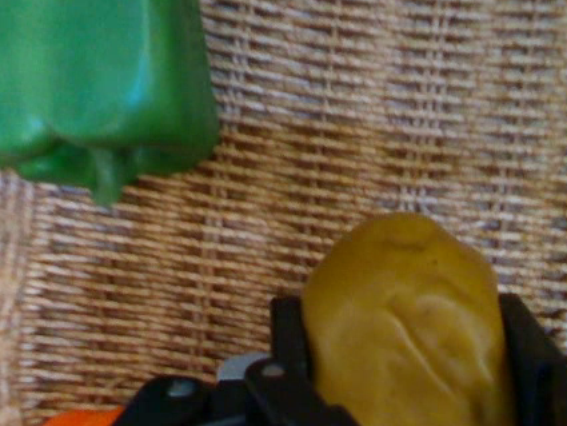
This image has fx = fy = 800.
What's the length of the vector from point (6, 204) to point (2, 357), in cm?
4.9
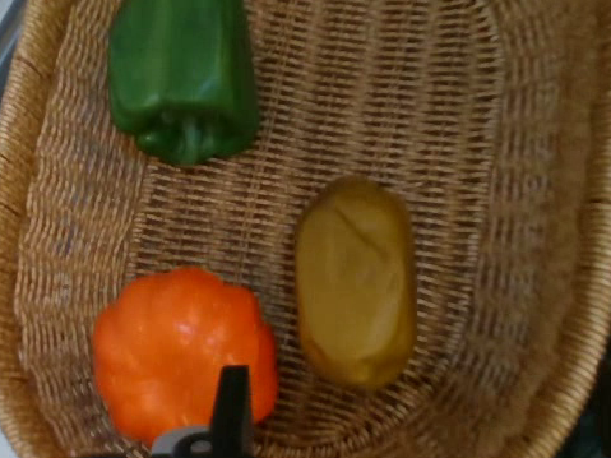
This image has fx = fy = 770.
What's the length of the vector from point (292, 123) to point (184, 130), in cm?
6.0
